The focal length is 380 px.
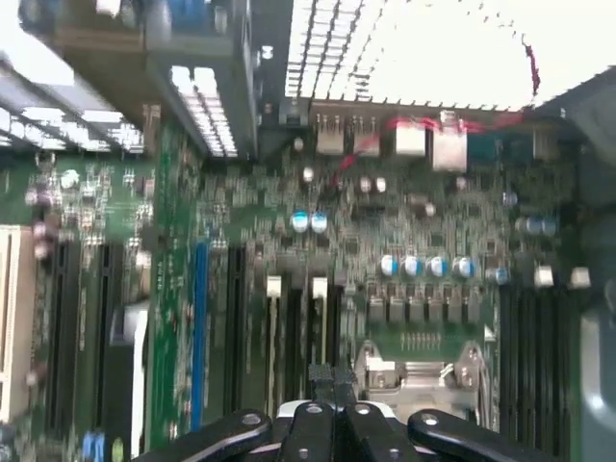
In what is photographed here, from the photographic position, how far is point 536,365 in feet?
0.669

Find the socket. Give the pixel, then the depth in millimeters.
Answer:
(419,370), 195 millimeters

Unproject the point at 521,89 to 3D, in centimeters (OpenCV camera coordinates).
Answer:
(8.6, -5.9, 15.1)

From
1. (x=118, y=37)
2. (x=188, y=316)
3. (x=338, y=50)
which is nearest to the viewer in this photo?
(x=118, y=37)

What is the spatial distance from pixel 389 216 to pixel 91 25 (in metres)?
0.153

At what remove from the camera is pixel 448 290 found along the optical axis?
0.659 ft

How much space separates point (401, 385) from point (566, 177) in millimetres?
148

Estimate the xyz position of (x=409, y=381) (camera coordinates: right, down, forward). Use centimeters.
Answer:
(5.2, 7.4, 19.3)

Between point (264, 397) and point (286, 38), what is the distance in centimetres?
15.9

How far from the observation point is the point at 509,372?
0.665 ft

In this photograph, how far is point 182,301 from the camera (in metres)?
0.154

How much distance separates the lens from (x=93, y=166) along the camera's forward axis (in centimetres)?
18.9

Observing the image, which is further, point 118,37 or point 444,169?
point 444,169

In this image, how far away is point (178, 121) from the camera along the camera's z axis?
0.444 ft

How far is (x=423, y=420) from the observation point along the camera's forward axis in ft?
0.334

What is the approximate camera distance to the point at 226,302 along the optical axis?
0.625 ft

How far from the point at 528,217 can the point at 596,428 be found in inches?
4.56

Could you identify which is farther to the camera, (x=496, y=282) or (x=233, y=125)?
(x=496, y=282)
